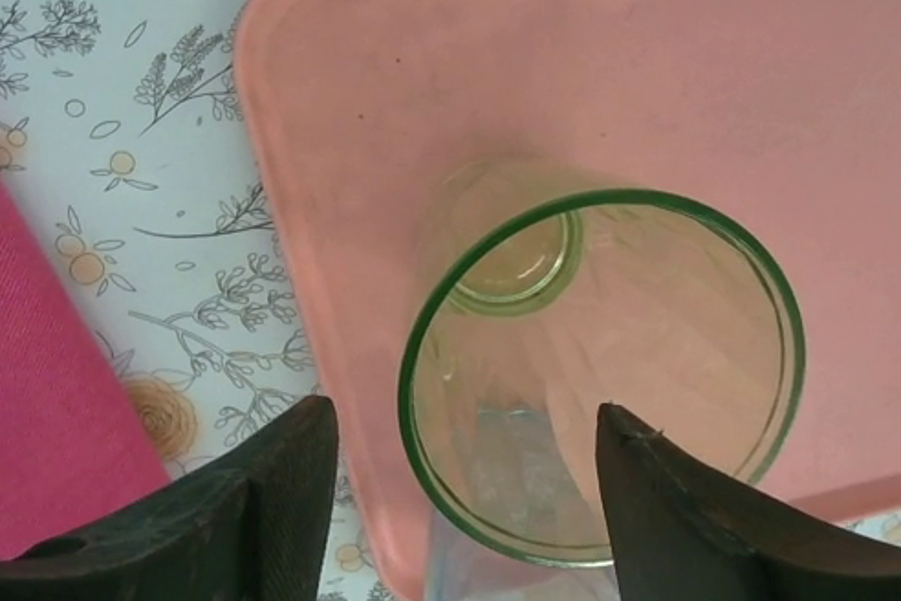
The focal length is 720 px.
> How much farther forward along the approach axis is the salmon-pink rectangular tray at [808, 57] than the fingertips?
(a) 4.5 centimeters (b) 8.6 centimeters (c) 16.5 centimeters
c
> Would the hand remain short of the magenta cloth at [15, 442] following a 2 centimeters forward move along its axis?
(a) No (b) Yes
b
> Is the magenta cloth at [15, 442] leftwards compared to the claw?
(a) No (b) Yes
b
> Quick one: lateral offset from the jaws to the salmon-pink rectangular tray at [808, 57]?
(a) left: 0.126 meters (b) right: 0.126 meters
b
